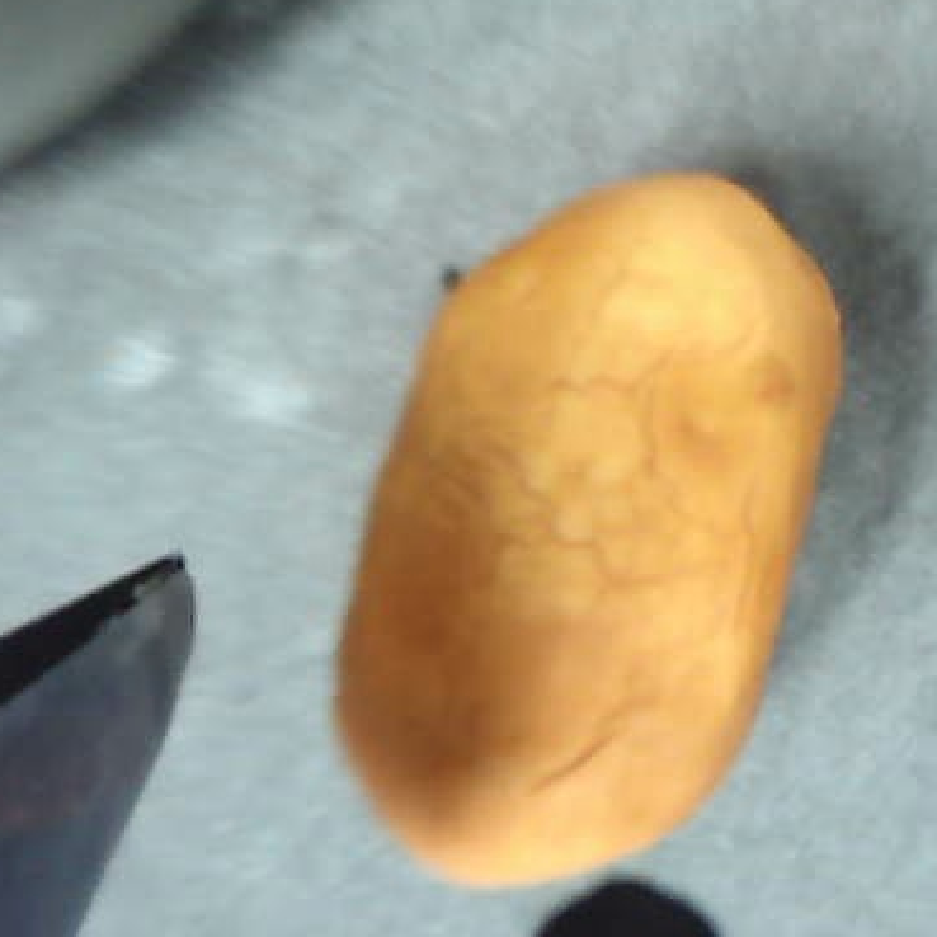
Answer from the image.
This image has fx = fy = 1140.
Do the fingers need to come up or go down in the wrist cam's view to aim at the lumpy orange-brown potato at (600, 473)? up
